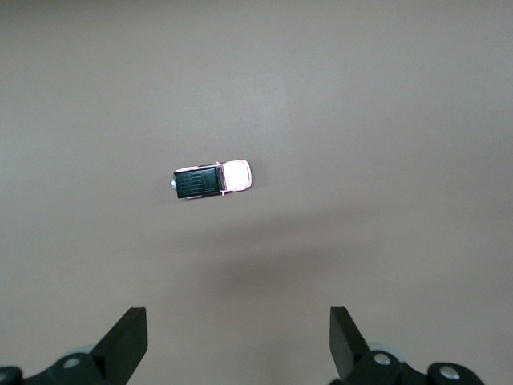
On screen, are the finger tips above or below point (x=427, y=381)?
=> Above
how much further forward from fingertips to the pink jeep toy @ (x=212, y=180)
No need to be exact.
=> 34 cm
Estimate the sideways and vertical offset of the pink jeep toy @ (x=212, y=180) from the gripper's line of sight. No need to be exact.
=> Left 6 cm, up 6 cm
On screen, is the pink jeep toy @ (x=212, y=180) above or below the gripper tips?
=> Above
